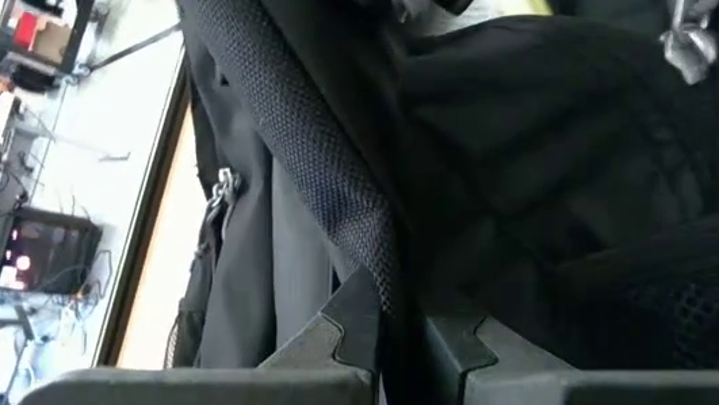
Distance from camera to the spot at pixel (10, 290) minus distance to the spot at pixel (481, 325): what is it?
2.447 m
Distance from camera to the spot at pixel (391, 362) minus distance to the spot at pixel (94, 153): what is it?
-3.039 m
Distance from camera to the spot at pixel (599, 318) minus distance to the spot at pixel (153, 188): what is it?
-0.319 m
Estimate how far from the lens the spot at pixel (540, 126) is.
0.172 m
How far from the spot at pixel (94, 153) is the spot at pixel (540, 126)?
3.578 m
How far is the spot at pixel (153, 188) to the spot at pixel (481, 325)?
0.476 m
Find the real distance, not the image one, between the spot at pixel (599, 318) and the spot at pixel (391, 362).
0.110 m
